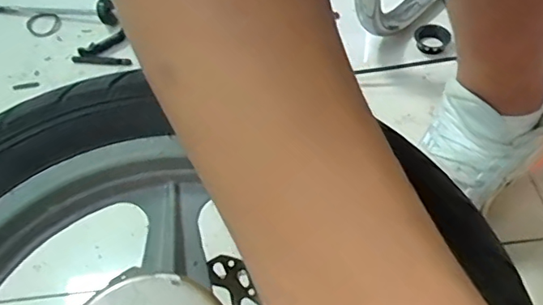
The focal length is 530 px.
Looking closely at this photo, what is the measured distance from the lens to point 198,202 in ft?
0.807

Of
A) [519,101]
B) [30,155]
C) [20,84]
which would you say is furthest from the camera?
[20,84]

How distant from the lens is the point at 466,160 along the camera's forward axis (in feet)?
1.311

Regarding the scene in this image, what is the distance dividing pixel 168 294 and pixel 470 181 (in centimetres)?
29.4

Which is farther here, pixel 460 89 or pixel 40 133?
pixel 460 89

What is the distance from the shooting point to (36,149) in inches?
9.12

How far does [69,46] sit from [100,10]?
0.189 feet

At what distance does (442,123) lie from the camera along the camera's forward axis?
0.418 metres

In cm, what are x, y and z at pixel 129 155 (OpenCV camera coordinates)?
(-6.3, 0.1, 23.7)

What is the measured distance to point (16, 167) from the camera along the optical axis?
229mm

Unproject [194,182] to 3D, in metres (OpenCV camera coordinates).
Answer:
(-0.035, 0.014, 0.246)

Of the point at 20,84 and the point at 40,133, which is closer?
the point at 40,133

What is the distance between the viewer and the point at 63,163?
0.767 feet

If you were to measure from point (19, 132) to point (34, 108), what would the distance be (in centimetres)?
1.2

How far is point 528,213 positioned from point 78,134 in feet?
1.342

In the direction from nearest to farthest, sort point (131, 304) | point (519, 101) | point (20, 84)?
point (131, 304) < point (519, 101) < point (20, 84)

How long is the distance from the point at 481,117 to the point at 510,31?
0.298 ft

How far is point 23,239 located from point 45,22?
1.685ft

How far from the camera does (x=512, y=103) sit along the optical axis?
1.226ft

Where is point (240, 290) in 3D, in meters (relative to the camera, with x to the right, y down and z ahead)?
(-0.016, 0.070, 0.273)

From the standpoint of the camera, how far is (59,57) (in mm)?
638

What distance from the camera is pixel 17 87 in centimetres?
60.6

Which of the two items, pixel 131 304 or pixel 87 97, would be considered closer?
pixel 131 304
